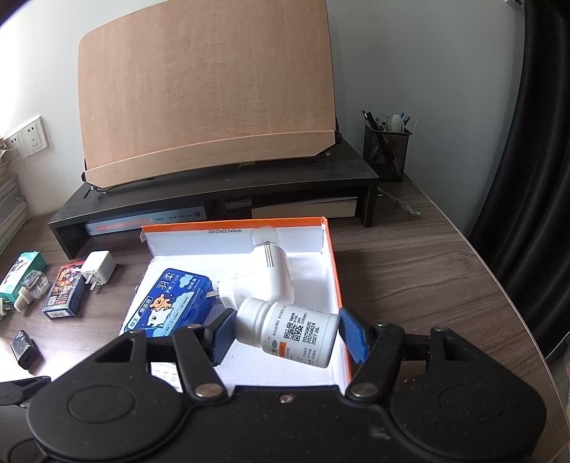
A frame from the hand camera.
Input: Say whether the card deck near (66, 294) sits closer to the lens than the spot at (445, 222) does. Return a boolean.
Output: True
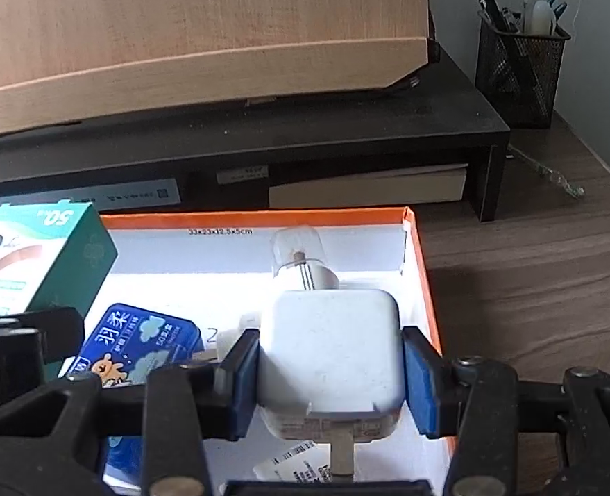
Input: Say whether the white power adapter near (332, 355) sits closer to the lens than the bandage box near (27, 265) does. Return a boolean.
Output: True
